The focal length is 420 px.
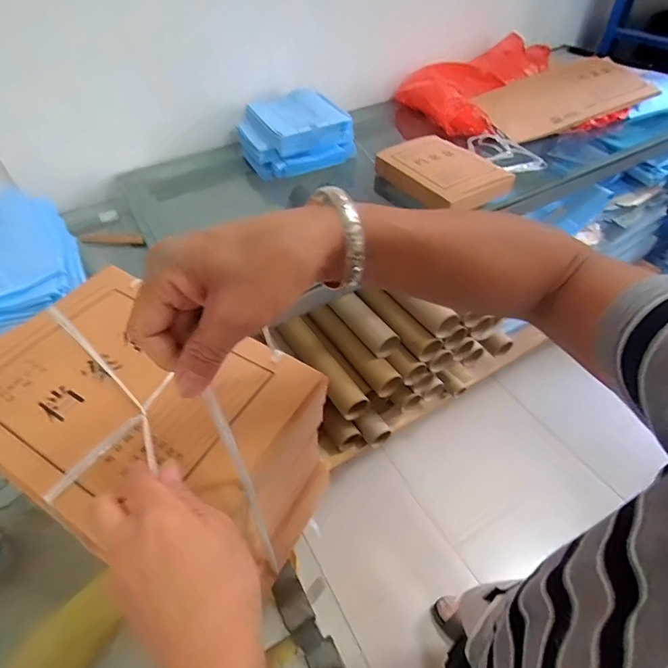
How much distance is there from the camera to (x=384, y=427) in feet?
4.39

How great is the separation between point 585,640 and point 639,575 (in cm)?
5.7

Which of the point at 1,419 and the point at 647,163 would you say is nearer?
the point at 1,419

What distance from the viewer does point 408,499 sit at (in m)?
1.47

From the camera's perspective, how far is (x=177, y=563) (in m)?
0.24

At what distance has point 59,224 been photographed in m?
1.06

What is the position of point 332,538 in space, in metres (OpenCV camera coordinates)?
(-0.006, 0.676, 1.387)

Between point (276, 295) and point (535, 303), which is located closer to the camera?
point (276, 295)

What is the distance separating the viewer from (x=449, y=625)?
1.22 meters

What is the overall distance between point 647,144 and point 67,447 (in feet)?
5.57

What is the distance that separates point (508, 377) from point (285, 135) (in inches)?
50.57

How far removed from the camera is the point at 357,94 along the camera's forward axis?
164.0cm

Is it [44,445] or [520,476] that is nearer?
[44,445]

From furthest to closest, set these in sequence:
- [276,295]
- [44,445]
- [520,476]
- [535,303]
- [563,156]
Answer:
[520,476] > [563,156] > [44,445] > [535,303] > [276,295]

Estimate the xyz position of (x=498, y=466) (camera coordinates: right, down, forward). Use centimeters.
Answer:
(64.5, 52.1, 164.4)

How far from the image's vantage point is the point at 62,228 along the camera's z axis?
1.06 meters

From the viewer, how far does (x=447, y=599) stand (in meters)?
1.25

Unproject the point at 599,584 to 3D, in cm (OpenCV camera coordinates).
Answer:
(16.5, 15.6, 26.1)

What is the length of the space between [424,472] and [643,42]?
6.385 feet

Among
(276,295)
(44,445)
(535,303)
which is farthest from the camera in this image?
(44,445)

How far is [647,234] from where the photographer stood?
1.70 meters

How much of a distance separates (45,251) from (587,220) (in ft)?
5.44

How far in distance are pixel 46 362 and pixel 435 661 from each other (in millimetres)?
1323
